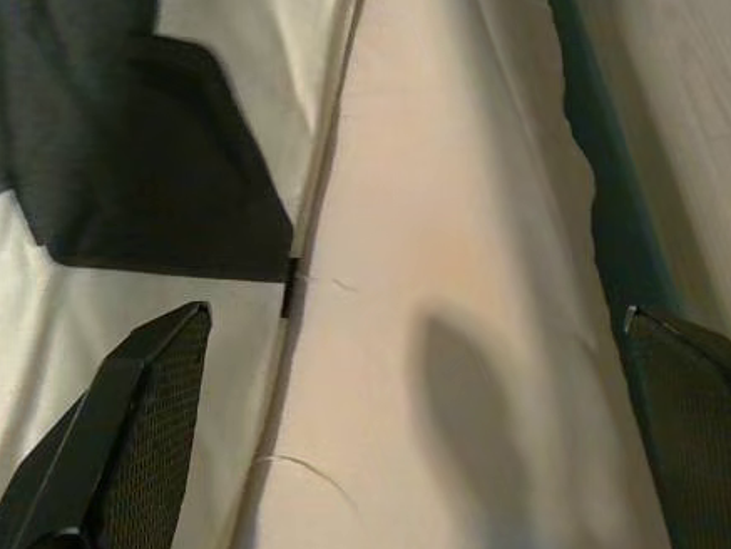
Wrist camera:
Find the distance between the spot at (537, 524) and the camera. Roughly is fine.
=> roughly 18 centimetres
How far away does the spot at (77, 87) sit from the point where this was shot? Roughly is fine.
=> roughly 16 centimetres
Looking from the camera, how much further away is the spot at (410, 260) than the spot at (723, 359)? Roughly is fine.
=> roughly 12 centimetres
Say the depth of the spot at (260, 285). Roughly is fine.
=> roughly 19 centimetres
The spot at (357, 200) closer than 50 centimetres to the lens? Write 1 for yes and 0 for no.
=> 1
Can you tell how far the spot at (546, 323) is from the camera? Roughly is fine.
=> roughly 20 centimetres
